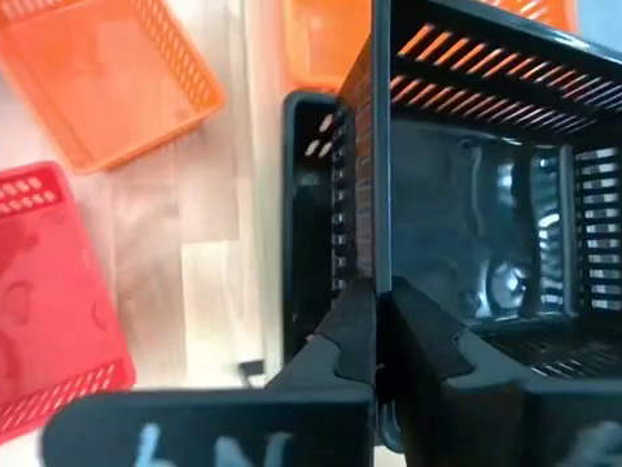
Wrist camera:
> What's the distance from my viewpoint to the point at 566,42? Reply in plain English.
From where the picture was taken, the point at 566,42 is about 157 millimeters away.
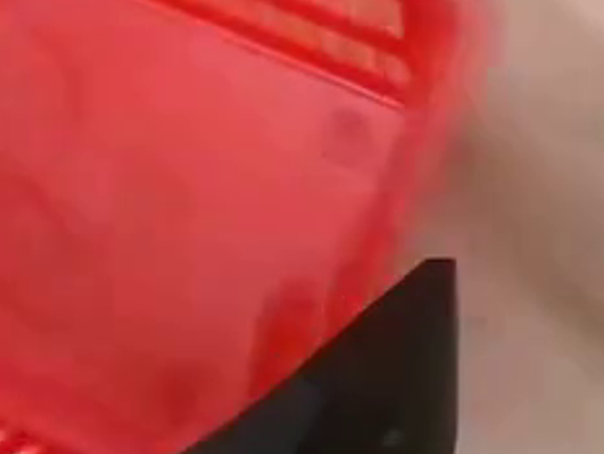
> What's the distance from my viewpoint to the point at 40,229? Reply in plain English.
From where the picture was taken, the point at 40,229 is about 174 millimeters away.
